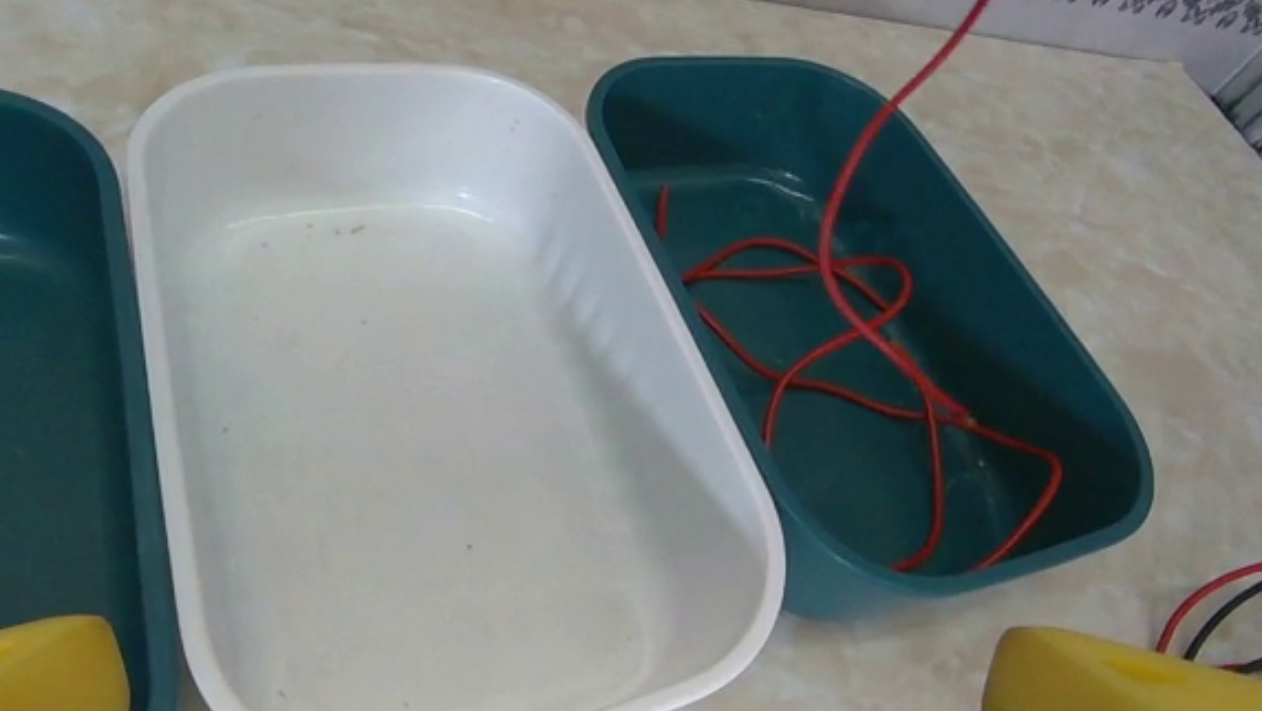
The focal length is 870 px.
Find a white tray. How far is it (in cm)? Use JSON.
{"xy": [471, 524], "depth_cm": 29.6}
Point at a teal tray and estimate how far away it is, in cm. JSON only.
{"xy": [5, 458], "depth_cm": 26.9}
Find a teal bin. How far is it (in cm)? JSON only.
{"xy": [746, 138], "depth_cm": 42.3}
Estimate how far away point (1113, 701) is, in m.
0.075
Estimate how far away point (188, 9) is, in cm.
41.6
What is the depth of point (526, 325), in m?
0.352
